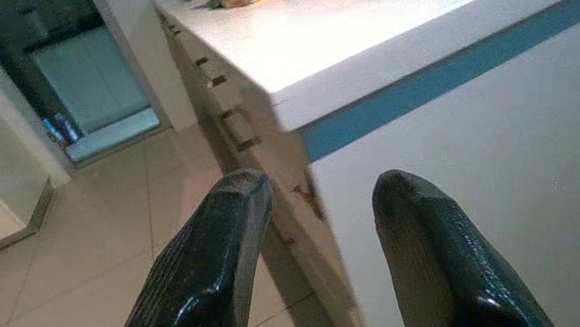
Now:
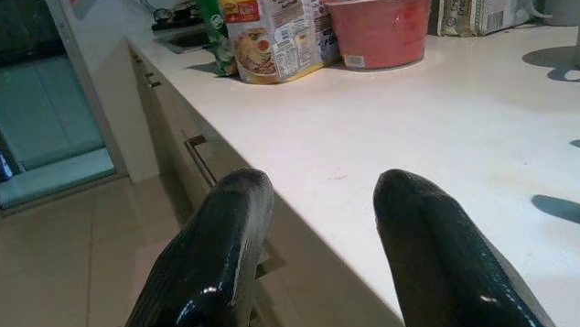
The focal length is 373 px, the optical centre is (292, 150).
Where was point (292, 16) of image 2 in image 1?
out of view
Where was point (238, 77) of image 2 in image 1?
[222, 6]
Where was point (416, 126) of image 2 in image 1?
[309, 8]
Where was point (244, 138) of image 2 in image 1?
[210, 35]
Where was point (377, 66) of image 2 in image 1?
out of view
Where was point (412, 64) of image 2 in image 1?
out of view
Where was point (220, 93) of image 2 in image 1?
[207, 18]
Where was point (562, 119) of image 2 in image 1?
out of view
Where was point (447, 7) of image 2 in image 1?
out of view
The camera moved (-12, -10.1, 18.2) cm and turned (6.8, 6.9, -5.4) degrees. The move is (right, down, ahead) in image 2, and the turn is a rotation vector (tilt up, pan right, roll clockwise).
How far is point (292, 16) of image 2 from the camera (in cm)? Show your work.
Same point in image 1: out of view, so can't triangulate
Depth by eye ~ 46.2 cm
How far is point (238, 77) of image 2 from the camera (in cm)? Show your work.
Same point in image 1: (222, 6)
Lens distortion: small
With the camera's turn undone = (222, 6) rotated by (-6.8, -6.9, 5.4) degrees = (190, 44)
Parallax in x = 190 - 238 = -48 px
Pixels from centre = 190 - 292 = -102 px
Depth = (focal length * move right - pixels from centre * move ahead) / parallax = (373 * (-12) - (-102) * 18.2) / (-48) = (-4476 - (-1856.4)) / (-48) = -2619.6 / (-48) = 54.6 cm
